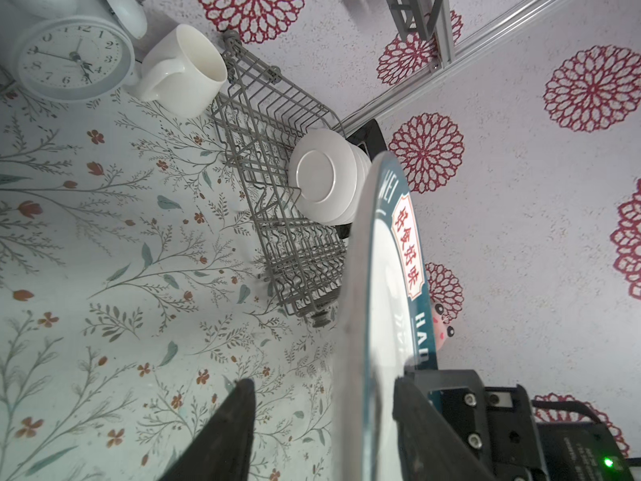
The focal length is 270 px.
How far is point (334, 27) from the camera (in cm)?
50.4
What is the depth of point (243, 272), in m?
0.411
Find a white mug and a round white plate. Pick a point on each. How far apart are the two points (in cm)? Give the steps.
White mug: at (183, 75), depth ≈ 34.4 cm
Round white plate: at (322, 162), depth ≈ 53.2 cm
Difference across the image ≈ 17.8 cm
Depth difference = 53.2 - 34.4 = 18.8 cm
Distance = sqrt(difference across the image^2 + depth difference^2) = sqrt(17.8^2 + 18.8^2) = 25.9 cm
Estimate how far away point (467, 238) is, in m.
0.709
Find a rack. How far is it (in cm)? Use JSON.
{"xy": [266, 112], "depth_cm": 61.2}
